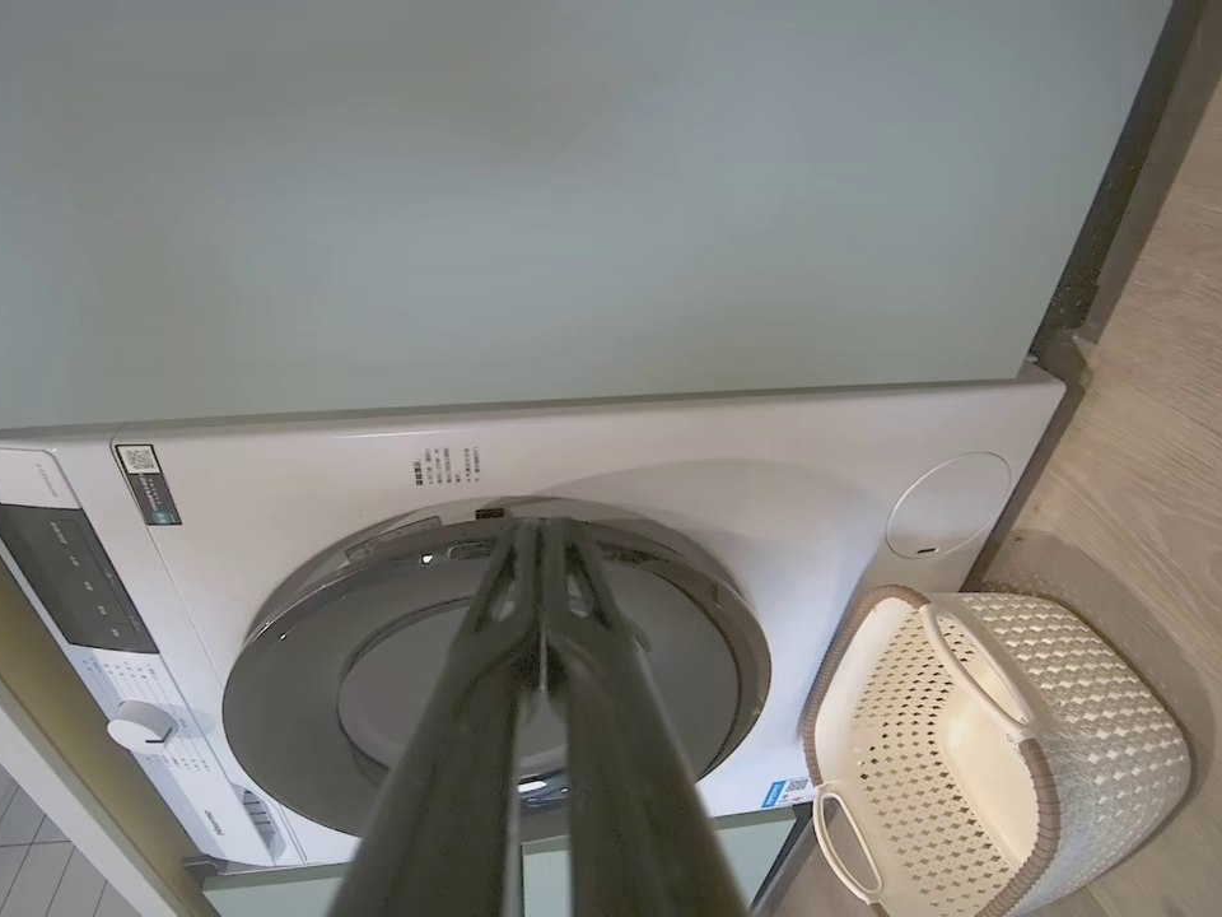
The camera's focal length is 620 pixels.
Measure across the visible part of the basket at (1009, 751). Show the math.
Physical size ~ 31.4 cm
Edges: (806, 751), (1188, 751)
Apparent size = 1188 - 806 = 382 px
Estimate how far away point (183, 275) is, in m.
0.33
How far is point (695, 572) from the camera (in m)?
0.44
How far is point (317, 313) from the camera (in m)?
0.35
